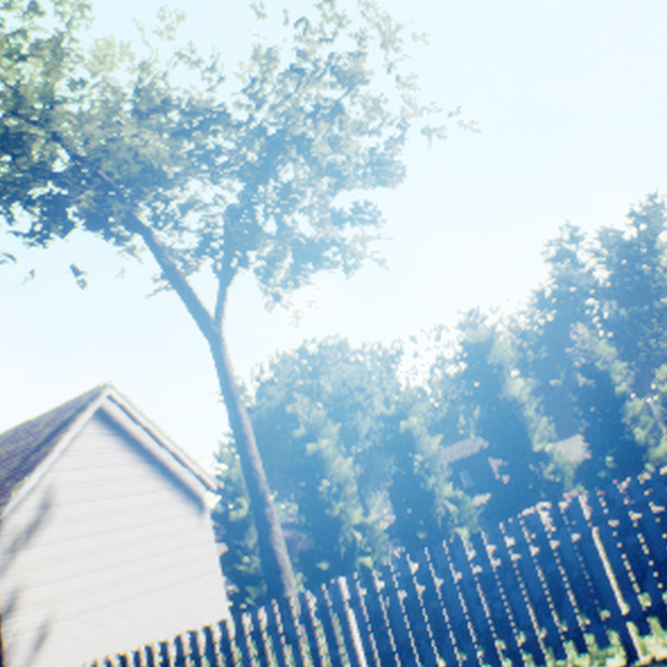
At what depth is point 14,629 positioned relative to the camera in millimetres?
25010

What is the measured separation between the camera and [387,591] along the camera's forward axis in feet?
25.7

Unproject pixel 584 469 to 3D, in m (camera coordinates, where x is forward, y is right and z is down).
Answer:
(54.24, 18.79, 9.59)

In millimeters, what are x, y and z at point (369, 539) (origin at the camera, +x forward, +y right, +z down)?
(41400, 2248, 10507)

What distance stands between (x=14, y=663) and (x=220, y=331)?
11.5 m

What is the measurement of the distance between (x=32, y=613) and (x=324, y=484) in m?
17.7

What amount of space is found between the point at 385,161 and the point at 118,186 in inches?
347

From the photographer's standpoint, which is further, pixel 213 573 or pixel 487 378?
pixel 487 378

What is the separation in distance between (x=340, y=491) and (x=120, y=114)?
28.2m

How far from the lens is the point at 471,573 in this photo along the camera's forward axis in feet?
24.4

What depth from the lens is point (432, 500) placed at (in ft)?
128

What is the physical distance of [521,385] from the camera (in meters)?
36.5

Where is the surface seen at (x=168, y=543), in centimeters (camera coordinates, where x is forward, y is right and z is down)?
(3143, -620, 781)

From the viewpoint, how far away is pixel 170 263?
913 inches

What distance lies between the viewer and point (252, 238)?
2076cm

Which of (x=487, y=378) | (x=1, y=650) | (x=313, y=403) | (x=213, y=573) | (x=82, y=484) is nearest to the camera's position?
(x=1, y=650)

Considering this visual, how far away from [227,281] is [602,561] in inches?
679

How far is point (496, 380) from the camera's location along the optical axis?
3712 cm

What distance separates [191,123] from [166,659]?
60.4ft

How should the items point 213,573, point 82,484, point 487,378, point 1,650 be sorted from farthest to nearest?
point 487,378 > point 213,573 > point 82,484 > point 1,650

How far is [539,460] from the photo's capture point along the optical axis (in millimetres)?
35459

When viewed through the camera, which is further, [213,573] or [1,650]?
[213,573]
